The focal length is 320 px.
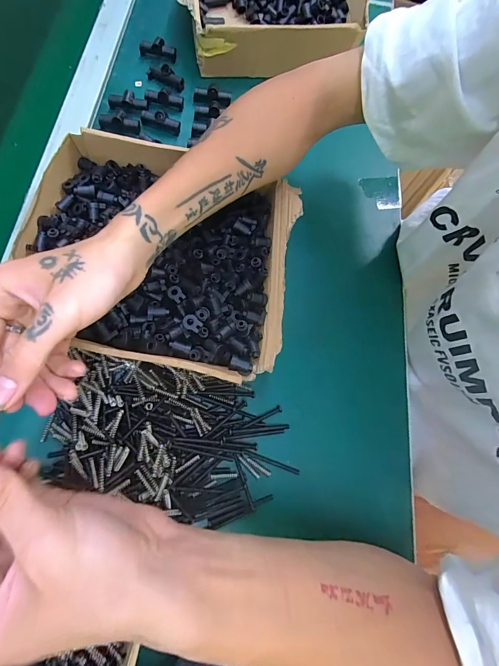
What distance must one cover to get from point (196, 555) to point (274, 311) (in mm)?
183

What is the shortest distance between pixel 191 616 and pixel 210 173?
261 millimetres

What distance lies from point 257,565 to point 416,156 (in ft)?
1.126

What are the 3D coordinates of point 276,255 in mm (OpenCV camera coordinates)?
(21, -81, 301)

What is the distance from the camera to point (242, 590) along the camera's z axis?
20.9 centimetres

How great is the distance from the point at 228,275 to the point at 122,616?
23.4 cm

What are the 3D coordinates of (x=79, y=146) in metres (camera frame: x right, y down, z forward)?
(-0.179, -0.199, 0.276)

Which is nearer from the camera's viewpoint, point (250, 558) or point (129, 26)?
point (250, 558)

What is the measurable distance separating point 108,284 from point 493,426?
311 mm

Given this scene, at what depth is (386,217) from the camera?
40.1cm

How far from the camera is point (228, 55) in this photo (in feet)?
1.120

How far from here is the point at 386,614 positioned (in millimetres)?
258

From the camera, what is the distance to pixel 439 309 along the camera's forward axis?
31.0cm

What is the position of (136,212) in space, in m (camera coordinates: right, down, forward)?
(-0.079, -0.086, 0.195)

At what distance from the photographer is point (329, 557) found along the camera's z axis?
0.863 ft

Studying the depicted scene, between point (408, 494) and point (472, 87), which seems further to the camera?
point (408, 494)

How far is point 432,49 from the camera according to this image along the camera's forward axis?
0.691 feet

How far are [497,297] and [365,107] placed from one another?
172mm

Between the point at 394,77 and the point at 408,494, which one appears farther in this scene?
the point at 408,494

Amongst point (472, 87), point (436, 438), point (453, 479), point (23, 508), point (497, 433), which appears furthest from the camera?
point (436, 438)

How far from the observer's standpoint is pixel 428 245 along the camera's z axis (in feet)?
1.048

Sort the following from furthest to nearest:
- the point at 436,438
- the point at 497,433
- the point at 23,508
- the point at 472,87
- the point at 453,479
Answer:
the point at 436,438 → the point at 453,479 → the point at 497,433 → the point at 472,87 → the point at 23,508

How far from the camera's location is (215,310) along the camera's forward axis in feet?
0.948
